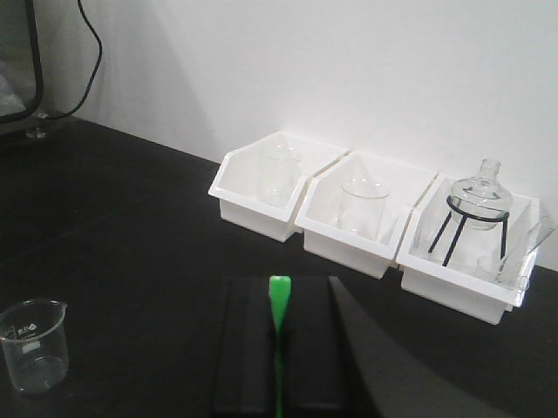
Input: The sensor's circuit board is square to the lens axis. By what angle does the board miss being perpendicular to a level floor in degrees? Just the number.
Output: 28
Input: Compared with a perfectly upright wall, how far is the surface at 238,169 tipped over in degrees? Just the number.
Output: 13
